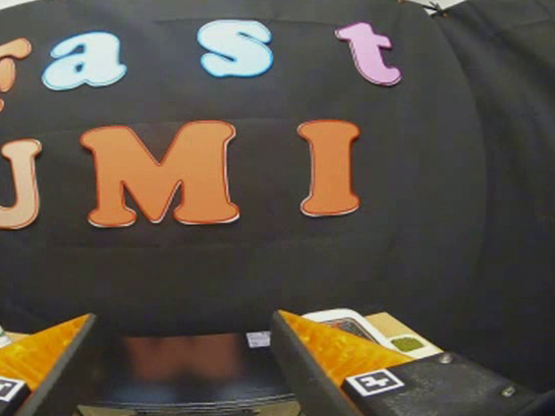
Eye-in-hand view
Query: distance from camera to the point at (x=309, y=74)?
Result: approximately 100.2 centimeters
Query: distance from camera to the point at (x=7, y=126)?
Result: approximately 76.7 centimeters
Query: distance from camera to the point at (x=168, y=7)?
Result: approximately 87.2 centimeters
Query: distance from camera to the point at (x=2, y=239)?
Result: approximately 79.7 centimeters
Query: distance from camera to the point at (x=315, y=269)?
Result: approximately 104.3 centimeters
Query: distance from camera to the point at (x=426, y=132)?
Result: approximately 112.2 centimeters
